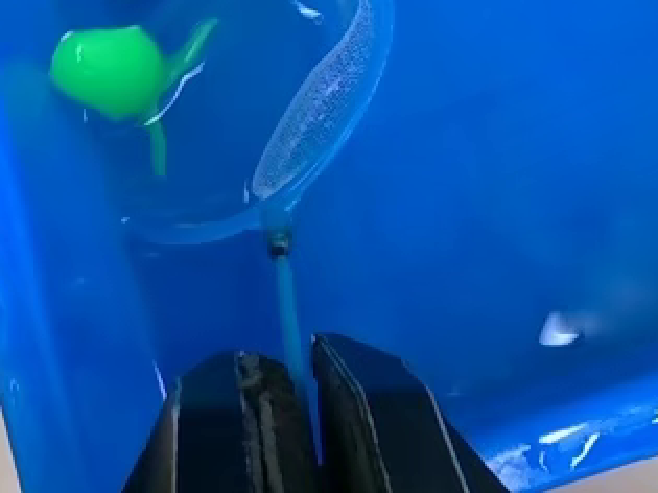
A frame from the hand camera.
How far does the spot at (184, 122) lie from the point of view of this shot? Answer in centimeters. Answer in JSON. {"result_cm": 16.9}
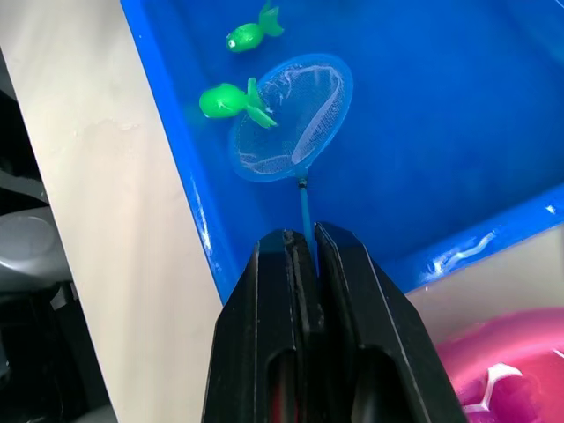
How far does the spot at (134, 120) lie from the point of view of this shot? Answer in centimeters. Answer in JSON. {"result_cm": 26.1}
